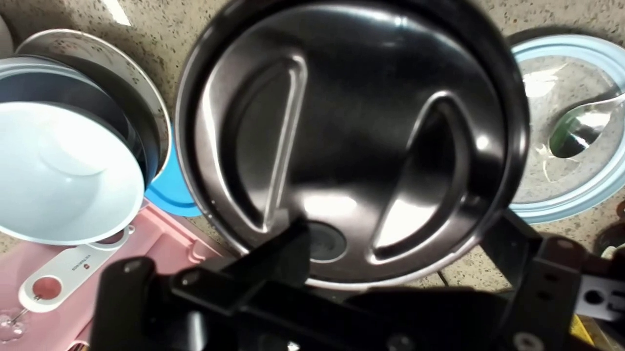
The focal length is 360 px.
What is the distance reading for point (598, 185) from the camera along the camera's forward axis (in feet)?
1.158

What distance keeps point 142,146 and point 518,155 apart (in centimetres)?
32.3

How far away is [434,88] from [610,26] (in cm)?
28.7

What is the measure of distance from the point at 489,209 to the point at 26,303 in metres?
0.361

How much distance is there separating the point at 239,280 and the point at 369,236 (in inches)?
2.46

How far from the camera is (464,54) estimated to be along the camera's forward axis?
0.111 metres

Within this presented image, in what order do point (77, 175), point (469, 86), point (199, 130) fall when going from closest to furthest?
point (469, 86)
point (199, 130)
point (77, 175)

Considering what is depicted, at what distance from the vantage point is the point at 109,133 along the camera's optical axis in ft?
1.010

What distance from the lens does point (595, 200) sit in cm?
35.6

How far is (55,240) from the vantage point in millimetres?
339

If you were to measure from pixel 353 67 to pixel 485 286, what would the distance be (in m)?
0.420

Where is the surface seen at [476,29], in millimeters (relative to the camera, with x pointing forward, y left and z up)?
(108, -48, 44)

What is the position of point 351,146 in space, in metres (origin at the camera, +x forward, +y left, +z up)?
(0.130, -0.013, 0.011)

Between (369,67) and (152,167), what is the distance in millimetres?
298

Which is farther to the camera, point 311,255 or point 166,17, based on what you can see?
point 166,17

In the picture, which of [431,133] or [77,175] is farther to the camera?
[77,175]

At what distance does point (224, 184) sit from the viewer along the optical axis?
5.67 inches

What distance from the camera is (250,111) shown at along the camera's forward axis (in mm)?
132

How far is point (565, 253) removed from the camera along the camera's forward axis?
0.366 feet

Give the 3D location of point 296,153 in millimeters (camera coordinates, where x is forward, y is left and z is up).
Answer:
(135, 7, 9)

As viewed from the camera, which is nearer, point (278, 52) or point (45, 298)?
point (278, 52)

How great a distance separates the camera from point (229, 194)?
146 millimetres

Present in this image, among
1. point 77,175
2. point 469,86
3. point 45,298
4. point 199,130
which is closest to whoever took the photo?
point 469,86
